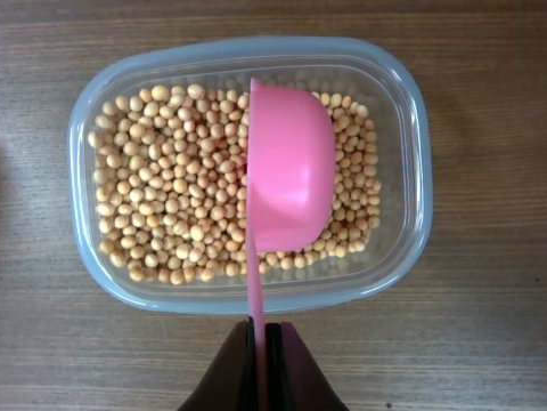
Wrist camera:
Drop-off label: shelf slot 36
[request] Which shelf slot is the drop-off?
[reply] The drop-off is shelf slot 36.
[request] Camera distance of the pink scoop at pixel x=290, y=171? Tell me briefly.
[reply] Somewhere near 13.0 centimeters.
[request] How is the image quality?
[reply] Fairly clear, slightly soft
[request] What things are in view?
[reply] A clear container of round beige beans, a pink scoop and dark gripper fingers are in view.
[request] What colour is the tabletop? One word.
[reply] Brown
